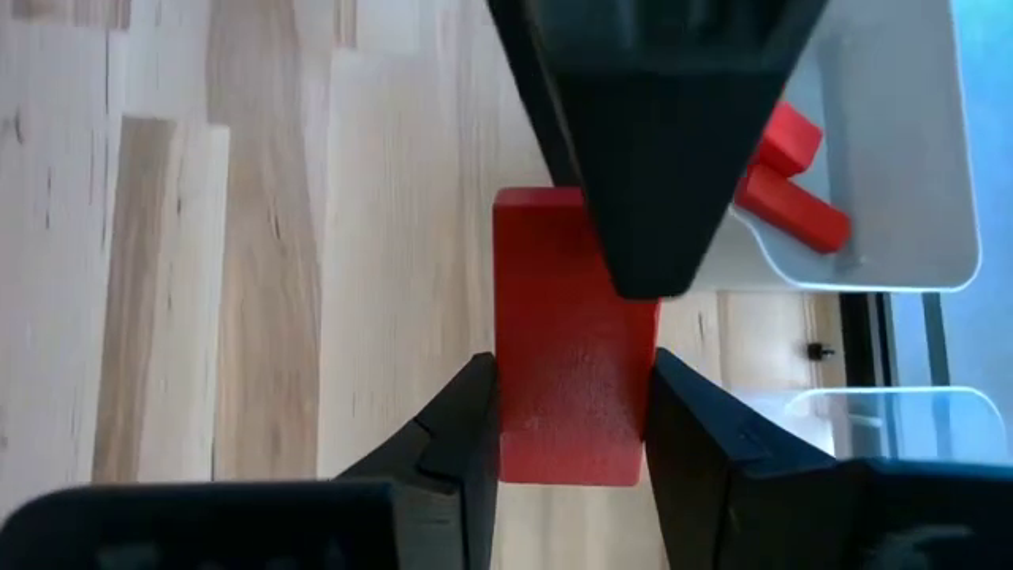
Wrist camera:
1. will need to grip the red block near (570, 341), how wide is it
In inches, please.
Maybe 1.1 inches.
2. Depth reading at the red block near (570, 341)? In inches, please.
Its depth is about 3.7 inches.
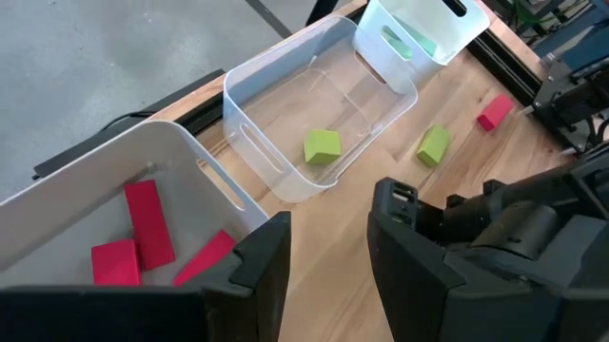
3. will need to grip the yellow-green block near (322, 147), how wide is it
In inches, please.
Maybe 1.7 inches.
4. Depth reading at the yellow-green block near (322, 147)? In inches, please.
Its depth is about 13.1 inches.
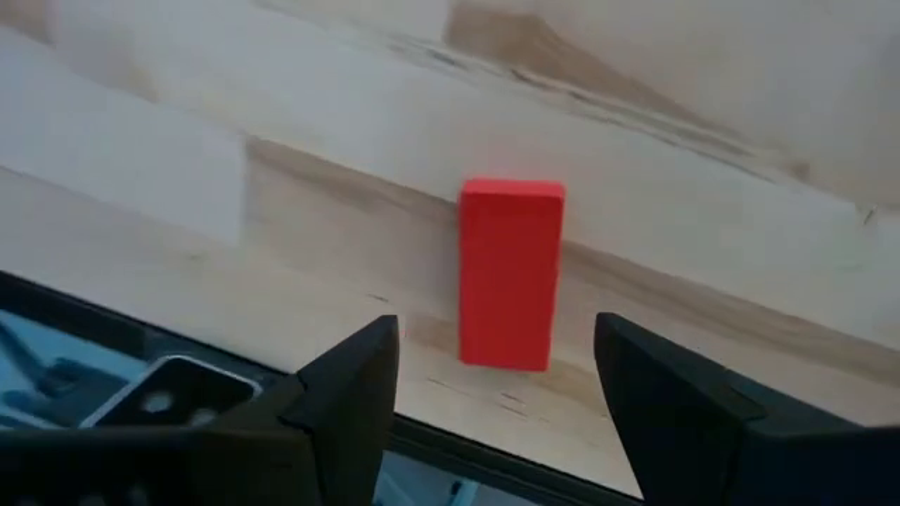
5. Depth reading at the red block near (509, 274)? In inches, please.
Its depth is about 5.3 inches.
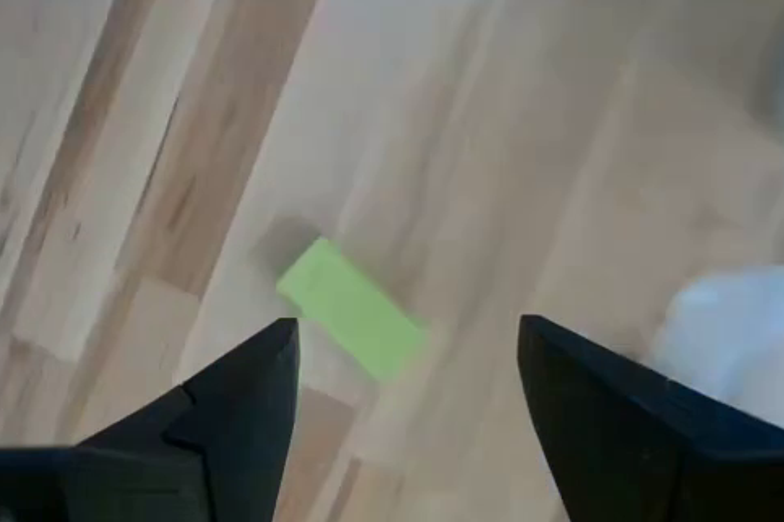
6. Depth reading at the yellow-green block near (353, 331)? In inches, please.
Its depth is about 8.7 inches.
